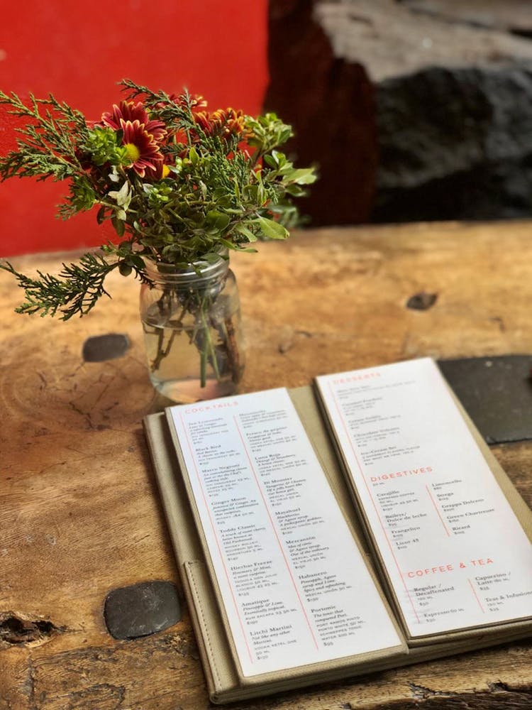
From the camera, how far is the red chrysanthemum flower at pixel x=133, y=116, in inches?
Around 36.0 in
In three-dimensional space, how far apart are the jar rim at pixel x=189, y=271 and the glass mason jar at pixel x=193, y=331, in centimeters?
Around 6.0 cm
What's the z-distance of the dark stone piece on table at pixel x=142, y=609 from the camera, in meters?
Around 0.908 m
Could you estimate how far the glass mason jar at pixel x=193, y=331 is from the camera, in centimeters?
Around 100.9 cm
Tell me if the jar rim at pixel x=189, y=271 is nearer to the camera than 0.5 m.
No
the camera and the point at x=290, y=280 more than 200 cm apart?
No
